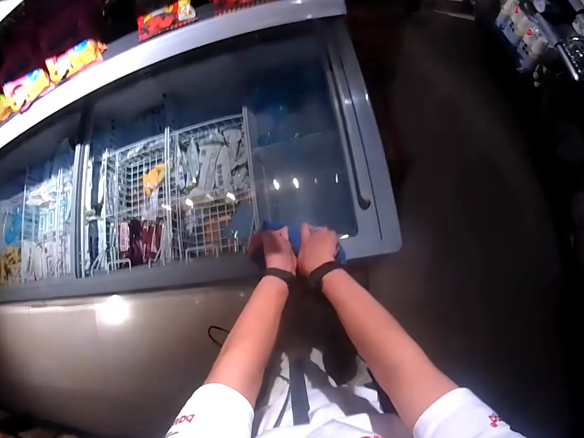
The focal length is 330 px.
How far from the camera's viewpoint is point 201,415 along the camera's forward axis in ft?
0.86

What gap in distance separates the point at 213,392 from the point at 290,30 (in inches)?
45.18

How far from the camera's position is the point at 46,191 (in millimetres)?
1178

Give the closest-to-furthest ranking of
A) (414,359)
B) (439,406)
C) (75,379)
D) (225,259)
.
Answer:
(439,406), (414,359), (225,259), (75,379)

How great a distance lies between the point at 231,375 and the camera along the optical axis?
32.7 cm

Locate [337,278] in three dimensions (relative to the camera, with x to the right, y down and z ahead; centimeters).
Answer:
(6.9, 9.0, 48.5)

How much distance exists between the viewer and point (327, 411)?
0.48 m

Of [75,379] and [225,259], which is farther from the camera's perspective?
[75,379]

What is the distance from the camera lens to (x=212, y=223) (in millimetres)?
1098

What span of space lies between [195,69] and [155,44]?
0.53 metres

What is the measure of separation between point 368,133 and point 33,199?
58.94 inches

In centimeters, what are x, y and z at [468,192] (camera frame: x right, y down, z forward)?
(80.9, -13.2, 132.9)

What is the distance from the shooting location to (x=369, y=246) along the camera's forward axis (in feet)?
2.27

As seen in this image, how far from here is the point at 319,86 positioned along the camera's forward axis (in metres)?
1.10

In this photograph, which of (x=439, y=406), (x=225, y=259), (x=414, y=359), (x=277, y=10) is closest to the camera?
(x=439, y=406)

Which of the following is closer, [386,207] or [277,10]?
[277,10]

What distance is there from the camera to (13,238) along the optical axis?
122.4cm

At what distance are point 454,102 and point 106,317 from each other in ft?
7.35

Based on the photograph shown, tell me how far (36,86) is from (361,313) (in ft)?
2.79

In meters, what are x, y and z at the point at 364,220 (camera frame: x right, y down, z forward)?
(0.162, 0.001, 0.713)

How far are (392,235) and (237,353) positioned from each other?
46.7cm

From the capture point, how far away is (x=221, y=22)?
1.757ft
